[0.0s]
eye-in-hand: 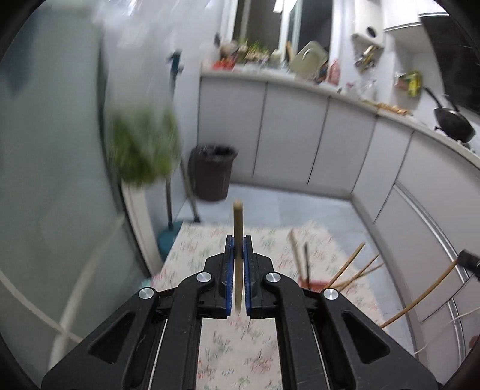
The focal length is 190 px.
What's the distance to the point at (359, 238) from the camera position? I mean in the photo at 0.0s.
97.2 centimeters.
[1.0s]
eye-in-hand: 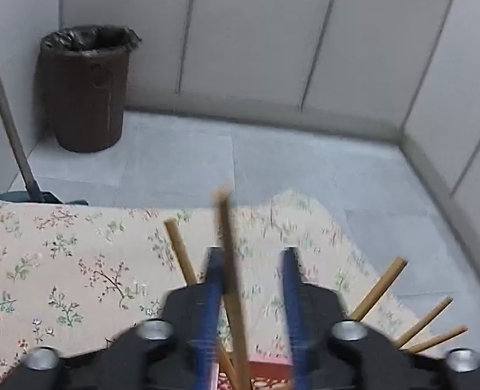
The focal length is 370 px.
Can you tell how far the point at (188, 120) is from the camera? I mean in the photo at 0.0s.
92.8 centimeters.
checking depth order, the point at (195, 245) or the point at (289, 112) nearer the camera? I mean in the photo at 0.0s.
The point at (195, 245).
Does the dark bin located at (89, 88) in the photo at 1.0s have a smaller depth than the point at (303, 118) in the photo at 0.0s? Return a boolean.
True
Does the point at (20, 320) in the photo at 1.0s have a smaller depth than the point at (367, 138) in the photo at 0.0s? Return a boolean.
True
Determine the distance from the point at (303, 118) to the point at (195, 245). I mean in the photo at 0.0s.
97.5 centimeters.
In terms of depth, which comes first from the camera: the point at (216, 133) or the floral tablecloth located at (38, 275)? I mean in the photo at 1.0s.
The floral tablecloth located at (38, 275).
